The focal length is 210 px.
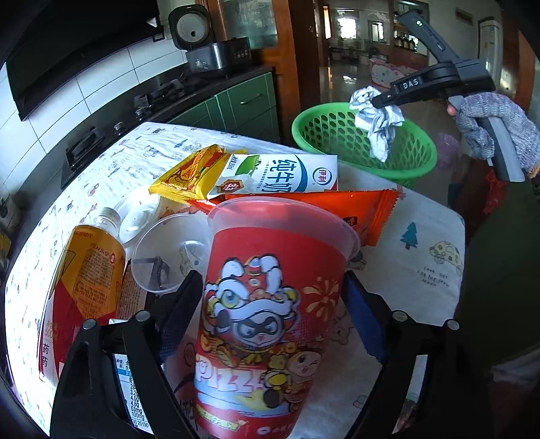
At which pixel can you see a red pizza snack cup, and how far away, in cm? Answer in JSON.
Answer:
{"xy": [270, 304], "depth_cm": 7.6}

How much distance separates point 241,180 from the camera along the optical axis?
0.185m

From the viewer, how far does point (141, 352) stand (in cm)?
4.9

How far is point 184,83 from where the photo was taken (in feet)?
3.011

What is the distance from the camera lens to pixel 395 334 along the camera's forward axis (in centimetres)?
6.2

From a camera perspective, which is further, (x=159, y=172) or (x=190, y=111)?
(x=190, y=111)

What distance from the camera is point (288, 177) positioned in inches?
6.92

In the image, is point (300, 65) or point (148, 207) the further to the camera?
point (300, 65)

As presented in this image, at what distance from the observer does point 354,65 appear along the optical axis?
3.901 metres

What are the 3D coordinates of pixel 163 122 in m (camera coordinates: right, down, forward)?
(-0.393, -0.347, 0.627)

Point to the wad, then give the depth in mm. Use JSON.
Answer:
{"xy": [376, 123], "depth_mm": 249}

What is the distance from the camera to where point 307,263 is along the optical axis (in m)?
0.083

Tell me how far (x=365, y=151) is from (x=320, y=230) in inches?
18.18

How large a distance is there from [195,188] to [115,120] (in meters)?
1.090

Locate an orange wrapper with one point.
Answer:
(365, 209)

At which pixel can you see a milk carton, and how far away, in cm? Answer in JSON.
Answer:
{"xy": [287, 176], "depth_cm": 17.7}

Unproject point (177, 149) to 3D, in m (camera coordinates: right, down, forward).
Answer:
(-0.167, -0.121, 0.327)

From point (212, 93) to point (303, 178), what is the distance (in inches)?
30.95

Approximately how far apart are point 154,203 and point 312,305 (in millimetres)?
238

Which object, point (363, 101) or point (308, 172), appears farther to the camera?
point (363, 101)

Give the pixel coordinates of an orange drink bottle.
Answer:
[88, 270]

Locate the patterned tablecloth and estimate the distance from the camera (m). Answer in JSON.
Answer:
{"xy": [422, 257], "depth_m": 0.145}

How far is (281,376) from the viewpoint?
65 mm
